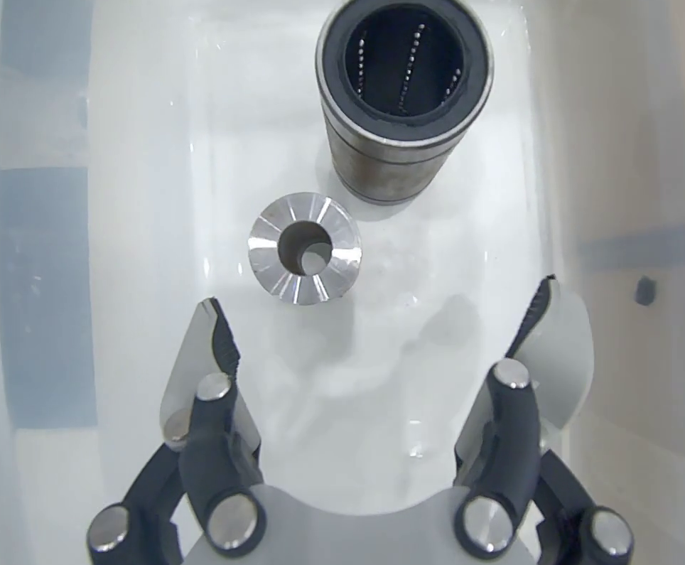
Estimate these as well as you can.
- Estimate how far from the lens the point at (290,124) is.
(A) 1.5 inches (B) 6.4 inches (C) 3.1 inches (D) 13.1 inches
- (B)
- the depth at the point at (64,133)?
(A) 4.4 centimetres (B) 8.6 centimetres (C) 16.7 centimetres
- (C)
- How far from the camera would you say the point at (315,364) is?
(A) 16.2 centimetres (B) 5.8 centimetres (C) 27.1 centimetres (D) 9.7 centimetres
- (A)
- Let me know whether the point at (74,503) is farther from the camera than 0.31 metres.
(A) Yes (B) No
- (B)
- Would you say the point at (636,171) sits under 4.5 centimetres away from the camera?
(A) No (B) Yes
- (A)
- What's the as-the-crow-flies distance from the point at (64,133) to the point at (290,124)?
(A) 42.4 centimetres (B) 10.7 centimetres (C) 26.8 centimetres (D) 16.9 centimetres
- (B)
